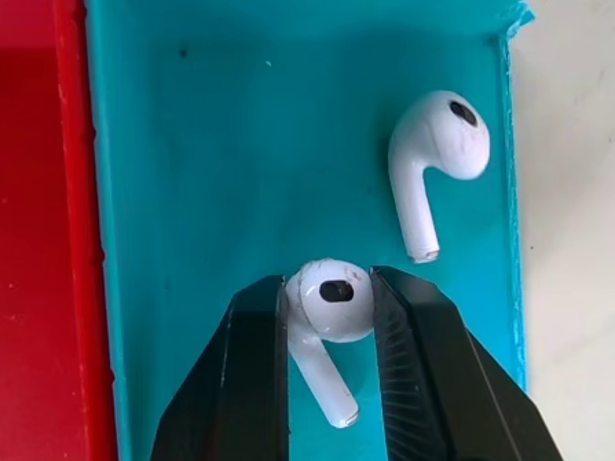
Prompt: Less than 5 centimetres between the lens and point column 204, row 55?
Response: no

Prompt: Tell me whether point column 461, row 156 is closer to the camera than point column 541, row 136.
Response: yes

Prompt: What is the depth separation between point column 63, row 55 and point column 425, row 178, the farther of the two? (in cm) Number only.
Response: 3.8

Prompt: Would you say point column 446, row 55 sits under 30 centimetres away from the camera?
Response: yes

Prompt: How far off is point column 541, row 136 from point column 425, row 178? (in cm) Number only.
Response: 3.4

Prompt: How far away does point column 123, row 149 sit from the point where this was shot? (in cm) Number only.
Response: 9.8

